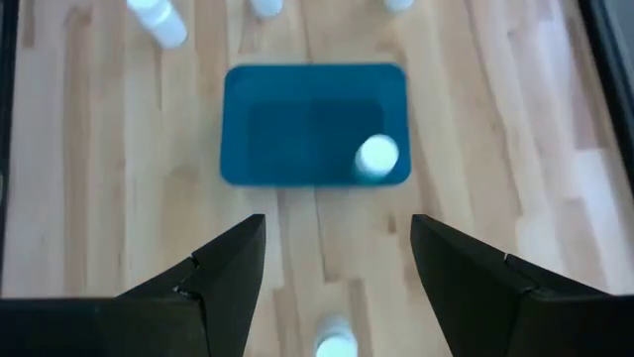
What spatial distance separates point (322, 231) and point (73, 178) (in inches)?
11.72

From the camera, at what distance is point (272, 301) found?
34.9 cm

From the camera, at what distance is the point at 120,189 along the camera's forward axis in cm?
37.3

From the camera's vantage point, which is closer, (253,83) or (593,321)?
(593,321)

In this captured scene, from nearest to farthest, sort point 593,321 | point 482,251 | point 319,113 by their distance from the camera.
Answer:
1. point 593,321
2. point 482,251
3. point 319,113

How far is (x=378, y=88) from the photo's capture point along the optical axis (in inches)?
14.06

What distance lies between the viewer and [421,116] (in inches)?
15.02

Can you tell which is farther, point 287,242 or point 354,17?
point 354,17

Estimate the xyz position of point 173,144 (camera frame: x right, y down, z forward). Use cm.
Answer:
(-16.6, -3.9, 38.1)

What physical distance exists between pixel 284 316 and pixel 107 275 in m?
0.20

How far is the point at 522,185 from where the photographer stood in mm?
366

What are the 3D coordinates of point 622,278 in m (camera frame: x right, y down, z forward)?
(0.335, 0.109, 0.347)

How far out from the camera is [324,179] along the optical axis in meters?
0.37

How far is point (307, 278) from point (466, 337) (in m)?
0.29

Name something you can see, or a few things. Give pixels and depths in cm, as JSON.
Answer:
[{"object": "bottle", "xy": [335, 341], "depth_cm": 27.1}]

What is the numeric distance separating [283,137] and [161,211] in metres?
0.16

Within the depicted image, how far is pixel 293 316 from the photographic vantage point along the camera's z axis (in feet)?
1.14

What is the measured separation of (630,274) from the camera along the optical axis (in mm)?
348
